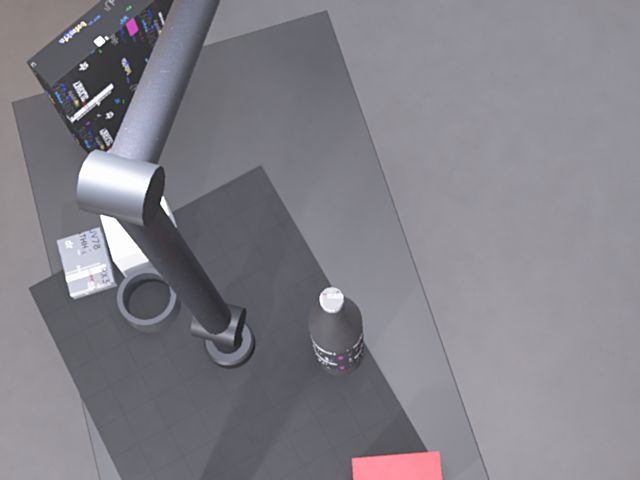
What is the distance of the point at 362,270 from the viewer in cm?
182.7

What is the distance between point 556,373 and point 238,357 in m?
1.077

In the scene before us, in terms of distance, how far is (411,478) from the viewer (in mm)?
1652

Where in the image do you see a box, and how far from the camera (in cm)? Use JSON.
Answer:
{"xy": [86, 263], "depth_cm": 182.6}

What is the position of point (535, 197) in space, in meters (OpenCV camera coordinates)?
(0.513, -0.101, 2.735)

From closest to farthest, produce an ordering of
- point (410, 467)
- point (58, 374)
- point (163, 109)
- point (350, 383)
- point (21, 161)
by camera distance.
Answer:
1. point (163, 109)
2. point (410, 467)
3. point (350, 383)
4. point (58, 374)
5. point (21, 161)

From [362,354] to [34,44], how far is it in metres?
1.585

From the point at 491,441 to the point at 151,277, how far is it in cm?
105.7

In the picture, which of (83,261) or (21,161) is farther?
(21,161)

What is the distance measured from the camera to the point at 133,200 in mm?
1048

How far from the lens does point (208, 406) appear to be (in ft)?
5.798

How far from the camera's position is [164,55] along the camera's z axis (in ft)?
3.790

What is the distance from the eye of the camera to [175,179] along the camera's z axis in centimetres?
189.4

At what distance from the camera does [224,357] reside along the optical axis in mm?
1755

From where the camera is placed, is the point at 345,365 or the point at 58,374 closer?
the point at 345,365

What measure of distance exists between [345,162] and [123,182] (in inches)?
34.29

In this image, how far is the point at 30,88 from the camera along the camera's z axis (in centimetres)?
289.9

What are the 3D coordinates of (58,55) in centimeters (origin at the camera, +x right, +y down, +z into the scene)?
(-37.7, -26.6, 165.6)
